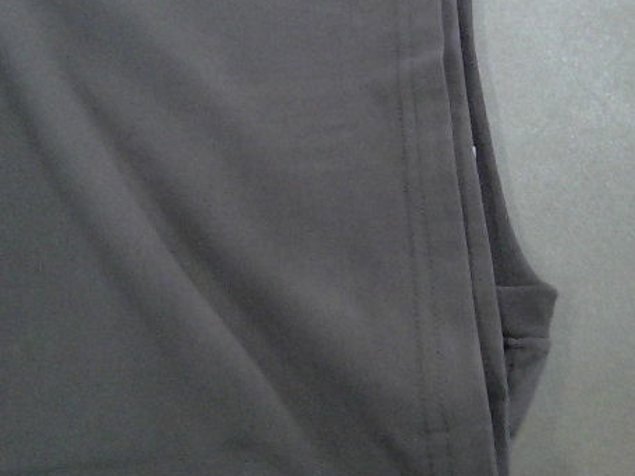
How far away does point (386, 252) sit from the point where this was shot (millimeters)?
242
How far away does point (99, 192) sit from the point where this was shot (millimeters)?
276
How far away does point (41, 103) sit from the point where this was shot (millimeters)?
300
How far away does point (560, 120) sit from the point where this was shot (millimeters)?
250
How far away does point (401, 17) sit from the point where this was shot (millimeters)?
280
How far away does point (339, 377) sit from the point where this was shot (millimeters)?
229
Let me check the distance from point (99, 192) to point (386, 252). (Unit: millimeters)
124
